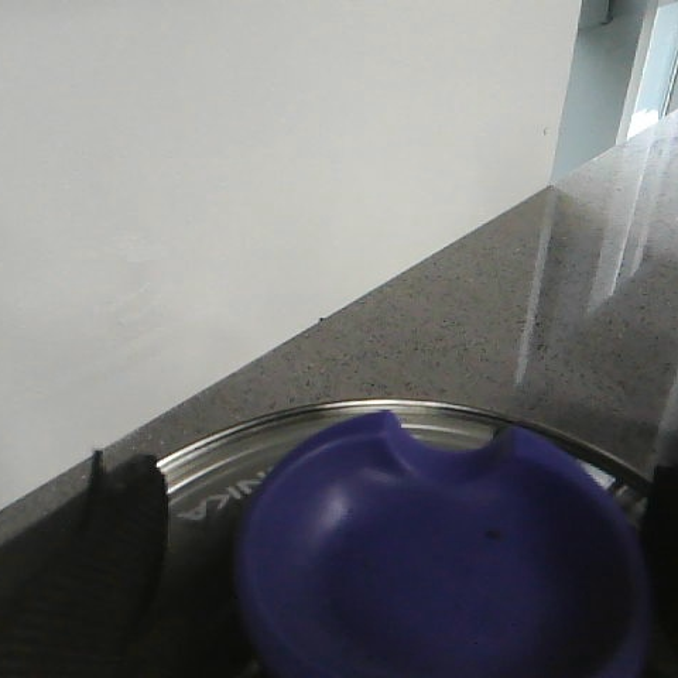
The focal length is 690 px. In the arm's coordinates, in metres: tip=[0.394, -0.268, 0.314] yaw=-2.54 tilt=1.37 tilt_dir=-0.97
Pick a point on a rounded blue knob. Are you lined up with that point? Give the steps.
Rounded blue knob: pixel (438, 558)
Going straight down, the gripper lands at: (407, 508)
Error right in the image ~ 0.005 m
Error up in the image ~ -0.008 m
Image right, in the arm's axes = (cos(yaw), sin(yaw)) = (cos(-2.54), sin(-2.54)) = (-0.824, -0.566)
Image up, in the arm's axes = (-sin(yaw), cos(yaw)) = (0.566, -0.824)
Move = error right * image right + error up * image up = 0.005 * (-0.824, -0.566) + (-0.008) * (0.566, -0.824) = (-0.009, 0.004) m
Goal = tip + move = (0.394, -0.268) + (-0.009, 0.004) = (0.385, -0.264) m
Length of the move = sqrt((-0.009)**2 + 0.004**2) = 0.010 m
Lined up (within 0.02 m)? 0.010 < 0.02, so yes
